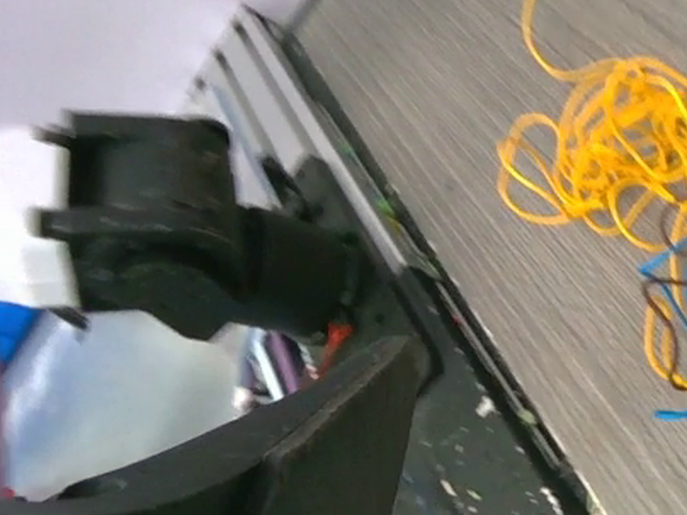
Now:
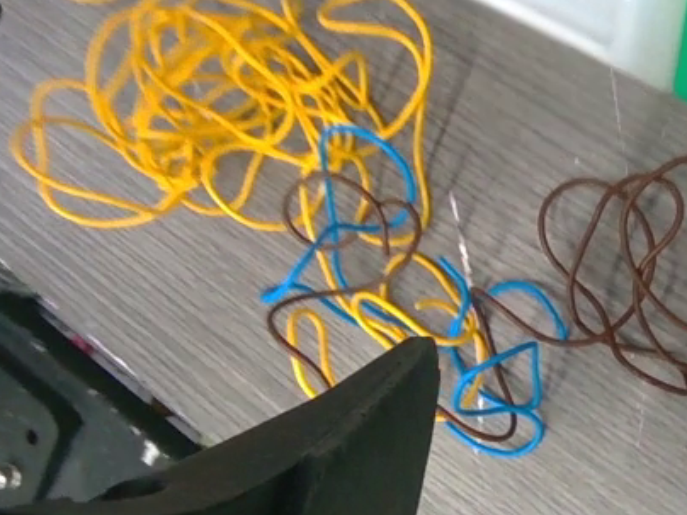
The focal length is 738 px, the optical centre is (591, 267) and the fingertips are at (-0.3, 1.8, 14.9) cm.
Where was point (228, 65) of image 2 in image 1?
[661, 119]
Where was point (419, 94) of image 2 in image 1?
out of view
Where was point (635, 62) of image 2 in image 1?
out of view
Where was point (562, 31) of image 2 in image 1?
out of view
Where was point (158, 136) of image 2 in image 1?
[589, 164]
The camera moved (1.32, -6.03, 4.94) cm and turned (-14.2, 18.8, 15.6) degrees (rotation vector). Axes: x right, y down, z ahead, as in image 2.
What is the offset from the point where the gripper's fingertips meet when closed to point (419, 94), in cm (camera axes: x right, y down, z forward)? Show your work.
Same point in image 1: out of view, so can't triangulate
Depth ≈ 20.1 cm
Right of the camera = (x - centre x) × depth / focal length = (419 - 591) × 20.1 / 738 = -4.7 cm
Down from the camera = (y - centre y) × depth / focal length = (94 - 267) × 20.1 / 738 = -4.7 cm
From the fingertips = (right, down, depth) - fingertips = (-4.7, -4.7, 20.1) - (-0.3, 1.8, 14.9) = (-4.4, -6.5, 5.2) cm
Would closing now pinch that exact spot? no
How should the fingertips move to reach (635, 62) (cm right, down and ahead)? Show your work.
Same point in image 1: out of view, so can't triangulate
Depth ≈ 16.5 cm
Right of the camera = (x - centre x) × depth / focal length = (635 - 591) × 16.5 / 738 = 1.0 cm
Down from the camera = (y - centre y) × depth / focal length = (62 - 267) × 16.5 / 738 = -4.6 cm
From the fingertips = (right, down, depth) - fingertips = (1.0, -4.6, 16.5) - (-0.3, 1.8, 14.9) = (1.3, -6.4, 1.6) cm
Would closing now pinch that exact spot? no
